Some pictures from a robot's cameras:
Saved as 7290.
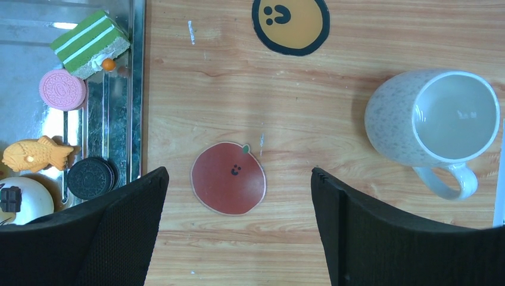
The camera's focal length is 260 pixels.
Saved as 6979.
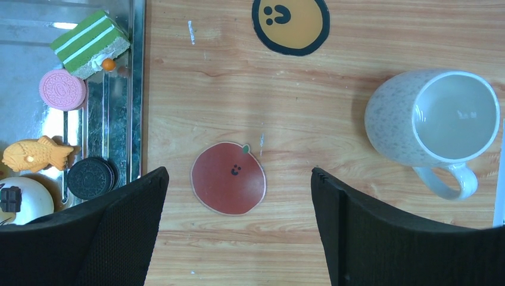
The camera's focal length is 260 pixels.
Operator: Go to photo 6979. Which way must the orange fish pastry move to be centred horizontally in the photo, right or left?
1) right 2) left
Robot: 1
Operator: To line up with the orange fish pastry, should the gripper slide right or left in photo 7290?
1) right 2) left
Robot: 2
